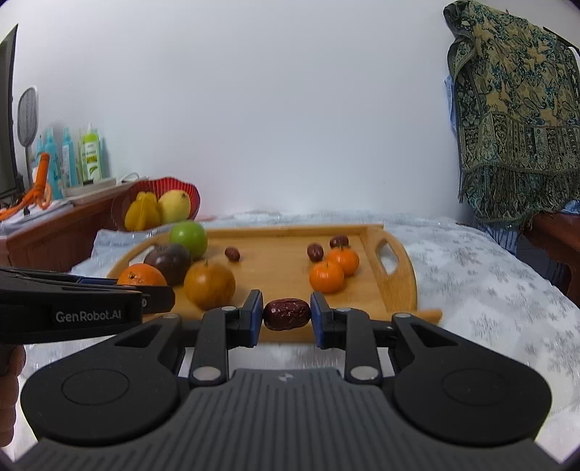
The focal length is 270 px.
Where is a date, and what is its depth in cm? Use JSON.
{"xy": [286, 313], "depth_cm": 12.8}
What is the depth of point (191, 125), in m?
0.720
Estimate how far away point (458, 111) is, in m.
0.578
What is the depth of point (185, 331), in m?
0.087
